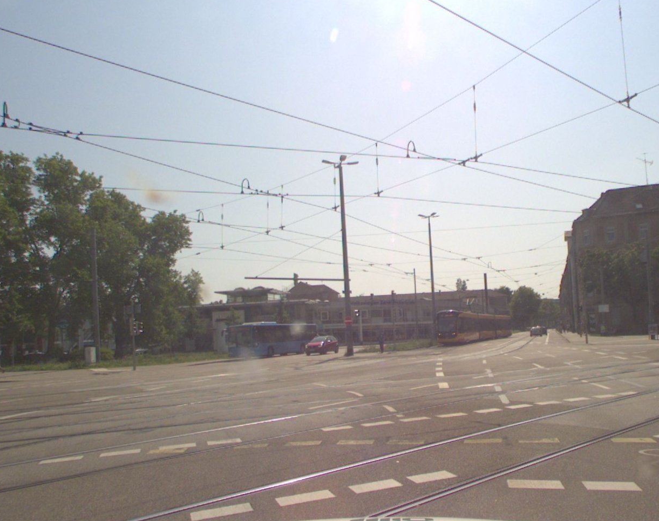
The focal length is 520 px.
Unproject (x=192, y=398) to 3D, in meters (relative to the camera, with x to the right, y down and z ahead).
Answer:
(-3.50, 3.60, 13.80)

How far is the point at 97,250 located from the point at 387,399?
47086mm

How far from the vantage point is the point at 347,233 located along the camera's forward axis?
37573 millimetres

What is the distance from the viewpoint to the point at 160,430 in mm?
8980

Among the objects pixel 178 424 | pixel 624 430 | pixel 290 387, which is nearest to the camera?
pixel 624 430

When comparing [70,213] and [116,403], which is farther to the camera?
[70,213]

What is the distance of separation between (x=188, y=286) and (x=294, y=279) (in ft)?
92.1

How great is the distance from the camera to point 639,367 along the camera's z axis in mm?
15432

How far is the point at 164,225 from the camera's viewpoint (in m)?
63.9

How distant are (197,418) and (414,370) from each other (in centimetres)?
1139

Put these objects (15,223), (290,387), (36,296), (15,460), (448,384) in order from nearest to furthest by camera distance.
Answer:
(15,460) < (448,384) < (290,387) < (15,223) < (36,296)

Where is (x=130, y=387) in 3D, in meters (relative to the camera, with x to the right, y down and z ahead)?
(-6.98, 4.53, 19.10)

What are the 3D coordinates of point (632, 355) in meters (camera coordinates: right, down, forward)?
(13.15, 4.02, 21.10)

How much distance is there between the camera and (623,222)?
2586 inches

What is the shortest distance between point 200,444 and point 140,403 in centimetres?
676

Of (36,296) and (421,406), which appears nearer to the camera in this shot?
(421,406)

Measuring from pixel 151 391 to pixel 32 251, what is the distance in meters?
43.3

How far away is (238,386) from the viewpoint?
17225mm

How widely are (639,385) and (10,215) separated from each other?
4867cm

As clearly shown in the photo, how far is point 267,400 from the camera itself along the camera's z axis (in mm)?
12364

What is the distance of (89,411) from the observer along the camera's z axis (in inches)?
482

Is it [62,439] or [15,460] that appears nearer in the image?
[15,460]

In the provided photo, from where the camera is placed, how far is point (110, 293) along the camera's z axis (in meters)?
54.8
